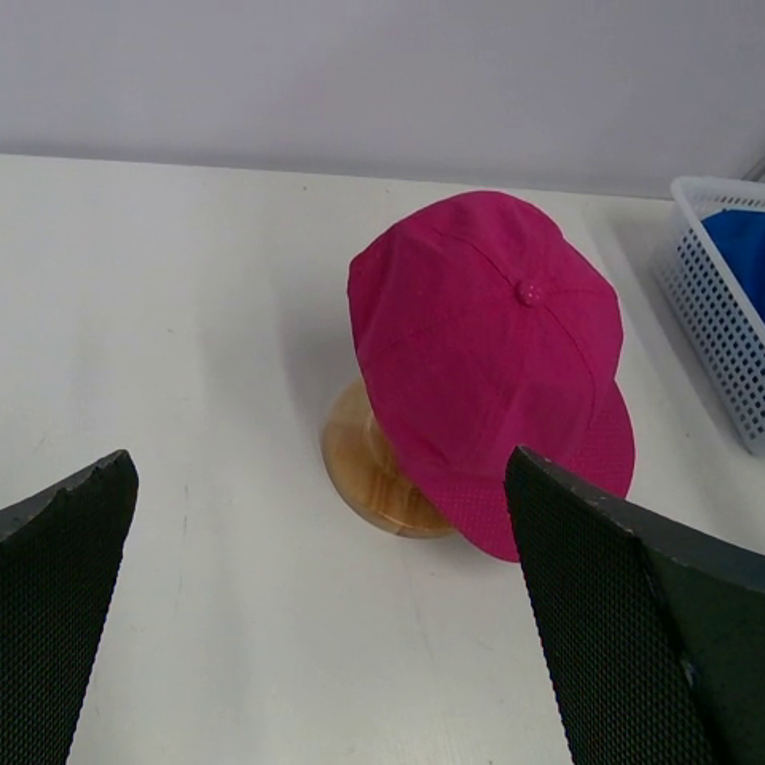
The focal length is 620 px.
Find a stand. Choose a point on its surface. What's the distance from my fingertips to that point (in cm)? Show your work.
Where the fingertips would meet: at (318, 461), depth: about 14.9 cm
Stand: at (372, 472), depth: about 49.3 cm
Ahead = object depth - fingertip depth = 49.3 - 14.9 = 34.4 cm
Right of the fingertips: about 3.8 cm
Down from the fingertips: about 4.9 cm
Total distance = sqrt(ahead^2 + right^2 + down^2) = sqrt(34.4^2 + 3.8^2 + 4.9^2) = 35.0 cm
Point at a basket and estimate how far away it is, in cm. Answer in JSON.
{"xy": [735, 360], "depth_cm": 62.9}
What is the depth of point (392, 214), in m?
0.700
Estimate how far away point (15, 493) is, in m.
0.440
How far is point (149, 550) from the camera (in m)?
0.440
